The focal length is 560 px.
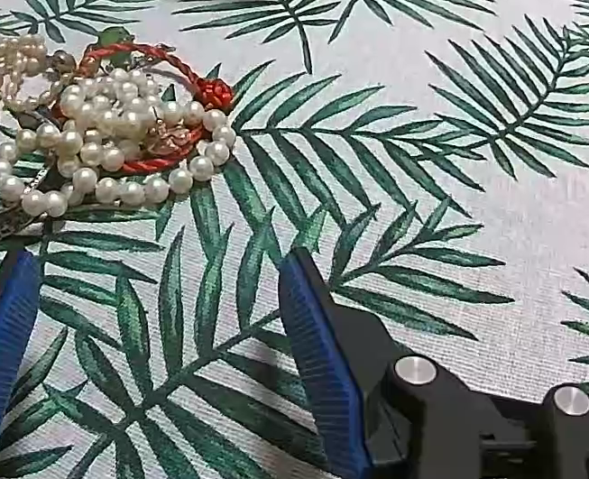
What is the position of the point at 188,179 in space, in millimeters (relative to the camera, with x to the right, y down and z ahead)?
(-33, -19, 168)

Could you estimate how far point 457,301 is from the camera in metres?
0.152

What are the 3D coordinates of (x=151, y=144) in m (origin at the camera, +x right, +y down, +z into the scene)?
(-0.046, -0.030, 0.172)

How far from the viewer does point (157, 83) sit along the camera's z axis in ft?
0.652

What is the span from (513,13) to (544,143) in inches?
3.51

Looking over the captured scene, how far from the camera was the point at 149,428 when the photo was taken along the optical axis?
0.417 feet

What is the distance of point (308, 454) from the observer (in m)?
0.126

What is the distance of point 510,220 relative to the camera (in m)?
0.169

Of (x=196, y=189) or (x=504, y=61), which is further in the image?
(x=504, y=61)

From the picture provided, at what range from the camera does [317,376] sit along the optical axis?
98 millimetres

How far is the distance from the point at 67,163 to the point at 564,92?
7.59 inches

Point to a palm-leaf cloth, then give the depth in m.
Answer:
[477,191], 0.176 m

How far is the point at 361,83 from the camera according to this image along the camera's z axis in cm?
20.4

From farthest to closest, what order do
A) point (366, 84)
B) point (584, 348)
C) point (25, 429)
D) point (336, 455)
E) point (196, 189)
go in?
point (366, 84), point (196, 189), point (584, 348), point (25, 429), point (336, 455)

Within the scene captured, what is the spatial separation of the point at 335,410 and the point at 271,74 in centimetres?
15.1

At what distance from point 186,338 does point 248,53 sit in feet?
0.403

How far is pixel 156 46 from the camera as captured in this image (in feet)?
0.670

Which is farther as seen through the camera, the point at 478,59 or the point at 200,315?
the point at 478,59
